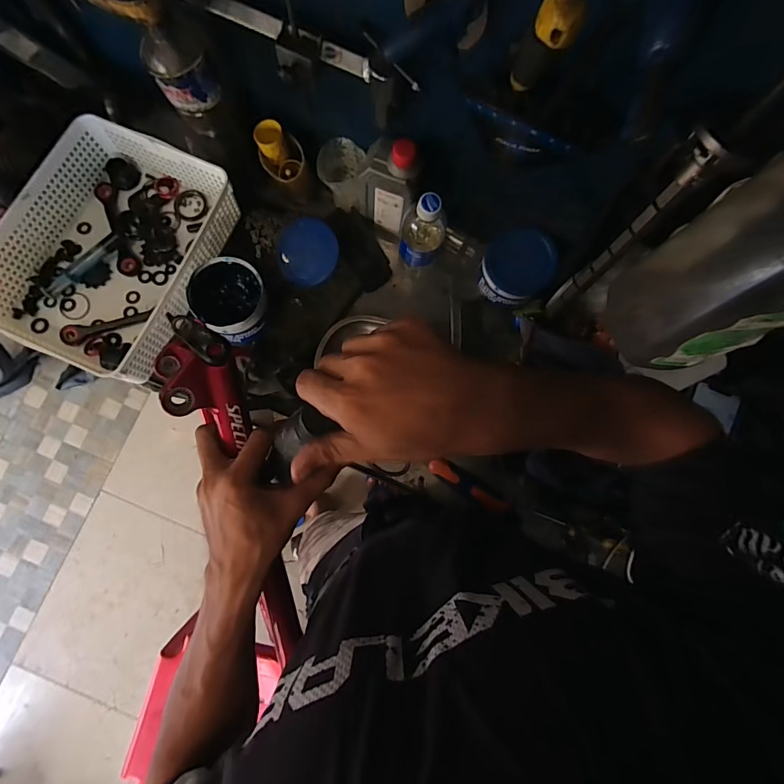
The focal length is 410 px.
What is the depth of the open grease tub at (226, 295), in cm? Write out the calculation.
Edges: (234, 257), (234, 346)
Actual size across the view ≈ 12.9 cm
Apparent size = 346 - 257 = 89 px
Depth = focal length * actual size / apparent size = 410 * 12.9 / 89 = 59.4 cm
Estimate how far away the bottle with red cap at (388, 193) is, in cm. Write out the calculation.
Edges: (406, 138), (392, 235)
Actual size across the view ≈ 14.0 cm
Apparent size = sqrt((406 - 392)^2 + (235 - 138)^2) = 98 px
Depth = focal length * actual size / apparent size = 410 * 14.0 / 98 = 58.6 cm
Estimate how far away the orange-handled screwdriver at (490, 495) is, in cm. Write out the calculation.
Edges: (435, 460), (561, 526)
Actual size across the view ≈ 21.3 cm
Apparent size = sqrt((561 - 435)^2 + (526 - 460)^2) = 142 px
Depth = focal length * actual size / apparent size = 410 * 21.3 / 142 = 61.5 cm
